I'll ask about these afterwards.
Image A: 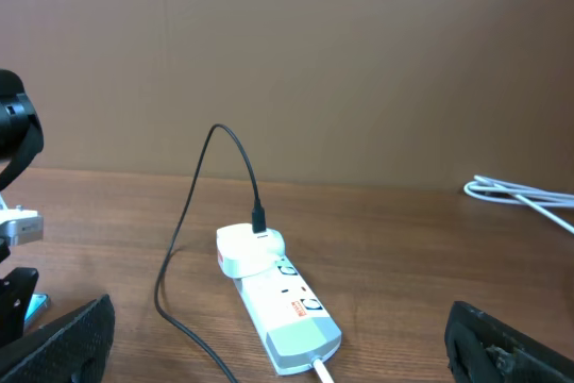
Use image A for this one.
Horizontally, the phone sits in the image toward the left.
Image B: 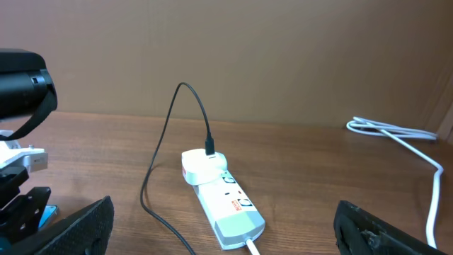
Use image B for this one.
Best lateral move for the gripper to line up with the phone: left.
